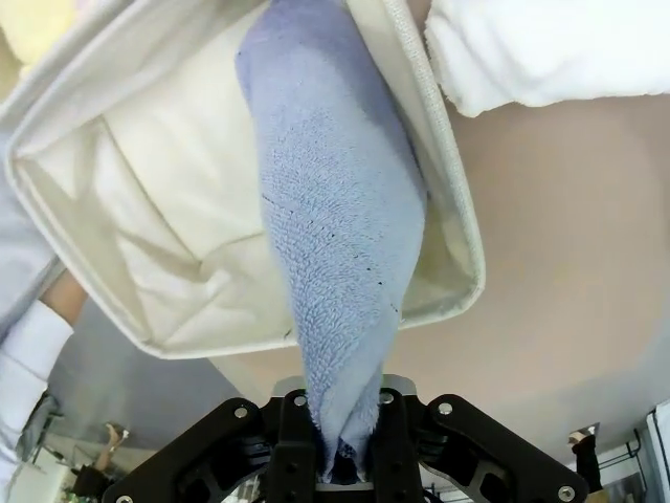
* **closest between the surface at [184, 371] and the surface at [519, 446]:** The surface at [519, 446].
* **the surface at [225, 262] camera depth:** 34cm.
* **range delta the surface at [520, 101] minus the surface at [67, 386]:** -250cm.
